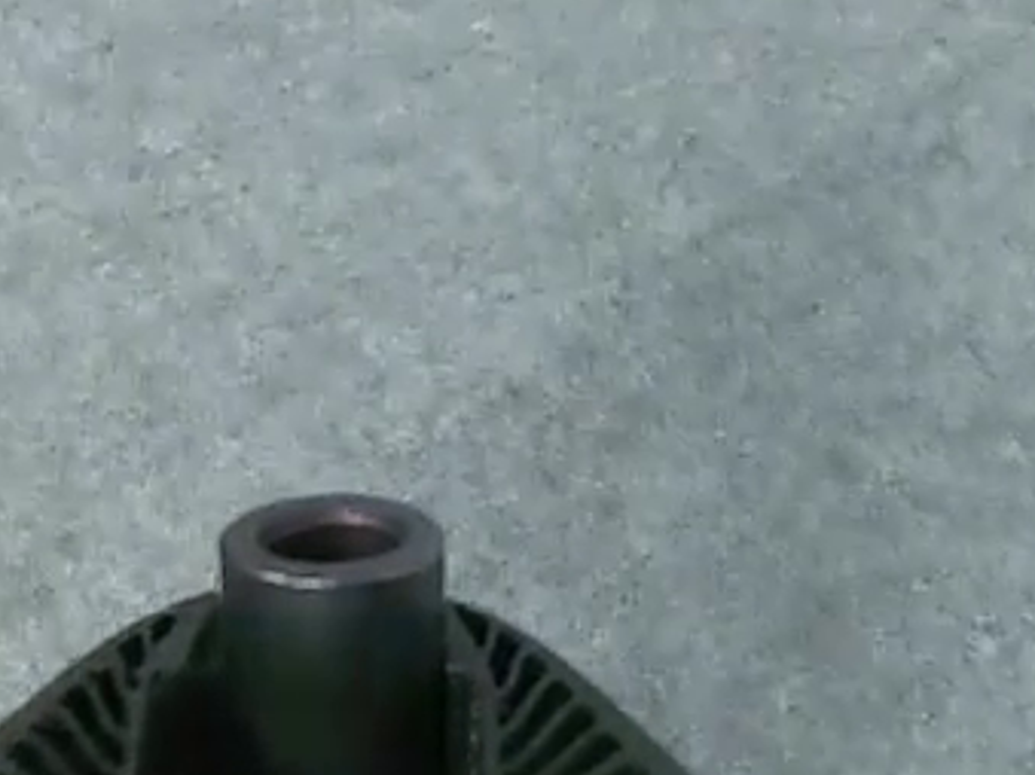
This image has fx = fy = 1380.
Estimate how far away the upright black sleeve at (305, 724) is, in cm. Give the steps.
Actual size ~ 2.0 cm
Endpoints: (227, 724), (444, 724)
Apparent size = 444 - 227 = 217 px
Depth = focal length * actual size / apparent size = 1380 * 2.0 / 217 = 12.7 cm
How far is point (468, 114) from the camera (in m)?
0.418
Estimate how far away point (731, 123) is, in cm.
41.4
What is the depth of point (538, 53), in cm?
42.5
